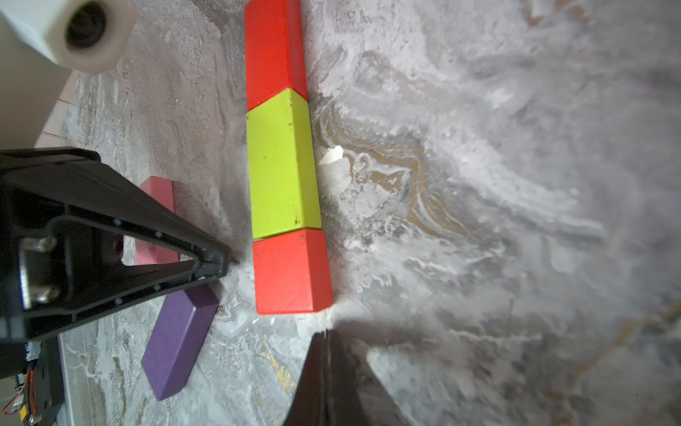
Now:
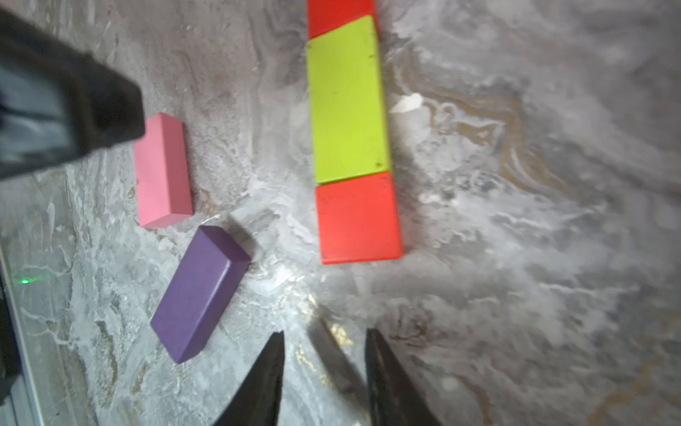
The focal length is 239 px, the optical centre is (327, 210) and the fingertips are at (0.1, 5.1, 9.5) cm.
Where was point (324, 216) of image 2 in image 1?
[258, 270]
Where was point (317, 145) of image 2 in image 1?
[253, 204]
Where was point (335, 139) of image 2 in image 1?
[266, 199]
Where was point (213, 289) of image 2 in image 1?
[183, 332]
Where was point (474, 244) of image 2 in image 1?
[391, 289]
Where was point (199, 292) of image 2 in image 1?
[173, 334]
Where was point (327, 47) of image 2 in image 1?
[259, 118]
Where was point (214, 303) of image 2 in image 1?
[185, 345]
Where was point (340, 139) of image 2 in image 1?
[269, 198]
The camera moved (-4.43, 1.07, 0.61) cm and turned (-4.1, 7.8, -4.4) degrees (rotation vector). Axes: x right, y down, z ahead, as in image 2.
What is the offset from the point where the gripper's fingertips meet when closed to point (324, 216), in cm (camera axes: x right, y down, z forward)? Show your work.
Same point in image 1: (258, 270)
Lens distortion: small
Without the rotation = (258, 270) rotated by (4.1, -7.8, 4.4) degrees = (218, 248)
Disparity in x = 218 - 324 = -106 px
Pixels from centre = 218 - 327 = -109 px
Depth = (focal length * move right - pixels from centre * move ahead) / disparity = (239 * (-4.43) - (-109) * 0.61) / (-106) = (-1058.77 - (-66.49)) / (-106) = -992.28 / (-106) = 9.4 cm
Right of the camera = (x - centre x) * depth / focal length = (324 - 327) * 9.4 / 239 = -0.1 cm
Down from the camera = (y - centre y) * depth / focal length = (216 - 210) * 9.4 / 239 = 0.2 cm
Offset = (right, down, depth) - fingertips = (-0.1, 0.2, 9.4) - (0.1, 5.1, 9.5) = (-0.2, -4.9, -0.1) cm
Between the fingers? no
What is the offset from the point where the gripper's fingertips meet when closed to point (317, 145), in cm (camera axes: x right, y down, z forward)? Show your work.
Same point in image 1: (253, 204)
Lens distortion: small
Without the rotation = (253, 204) rotated by (4.1, -7.8, 4.4) degrees = (216, 179)
Disparity in x = 216 - 317 = -101 px
Pixels from centre = 216 - 327 = -111 px
Depth = (focal length * move right - pixels from centre * move ahead) / disparity = (239 * (-4.43) - (-111) * 0.61) / (-101) = (-1058.77 - (-67.71)) / (-101) = -991.06 / (-101) = 9.8 cm
Right of the camera ≈ -0.4 cm
Down from the camera ≈ -2.5 cm
Offset = (right, down, depth) - fingertips = (-0.4, -2.5, 9.8) - (0.1, 5.1, 9.5) = (-0.5, -7.6, 0.3) cm
Between the fingers? no
